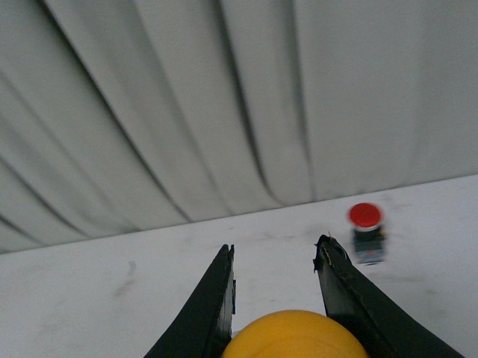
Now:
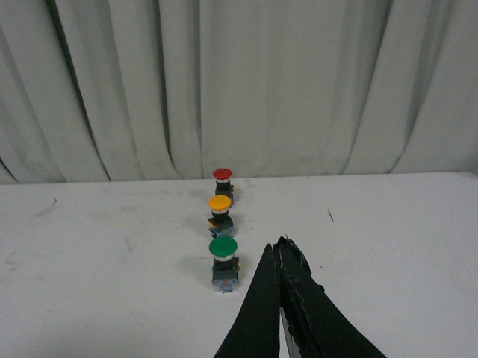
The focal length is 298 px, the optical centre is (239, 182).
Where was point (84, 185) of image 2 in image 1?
[161, 233]
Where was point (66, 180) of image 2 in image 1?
[140, 229]
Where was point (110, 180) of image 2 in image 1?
[191, 221]
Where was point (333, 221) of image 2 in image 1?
out of view
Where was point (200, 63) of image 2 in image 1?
[297, 34]
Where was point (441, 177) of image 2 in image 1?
out of view
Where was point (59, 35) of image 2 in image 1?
[72, 51]
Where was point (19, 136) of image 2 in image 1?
[72, 191]
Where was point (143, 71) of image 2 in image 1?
[203, 74]
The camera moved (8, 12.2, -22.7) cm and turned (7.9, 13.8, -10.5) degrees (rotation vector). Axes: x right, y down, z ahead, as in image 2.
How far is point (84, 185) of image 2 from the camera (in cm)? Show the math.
Match in image 1: (161, 233)
Lens distortion: small
With the camera's turn undone = (161, 233) rotated by (-7.9, -13.8, 10.5) degrees = (60, 260)
Parallax in y = 260 − 185 = 75 px
Pixels from centre = 260 − 182 = 78 px
Depth = (focal length × move down − pixels from centre × move ahead) / parallax = (298 × 12.2 − 78 × (-22.7)) / 75 = (3635.6 − (-1770.6)) / 75 = 5406.2 / 75 = 72.1 cm
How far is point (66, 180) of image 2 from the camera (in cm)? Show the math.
Match in image 1: (140, 229)
Lens distortion: small
With the camera's turn undone = (140, 229) rotated by (-7.9, -13.8, 10.5) degrees = (35, 252)
Parallax in y = 252 − 180 = 72 px
Pixels from centre = 252 − 182 = 70 px
Depth = (focal length × move down − pixels from centre × move ahead) / parallax = (298 × 12.2 − 70 × (-22.7)) / 72 = (3635.6 − (-1589)) / 72 = 5224.6 / 72 = 72.6 cm
